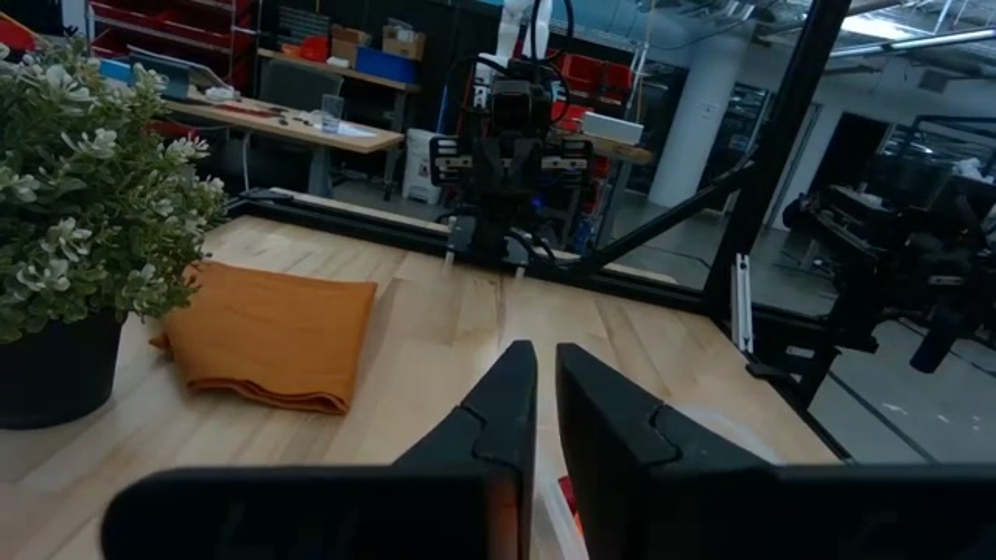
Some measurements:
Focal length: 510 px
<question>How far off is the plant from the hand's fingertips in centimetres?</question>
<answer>~25.5 cm.</answer>
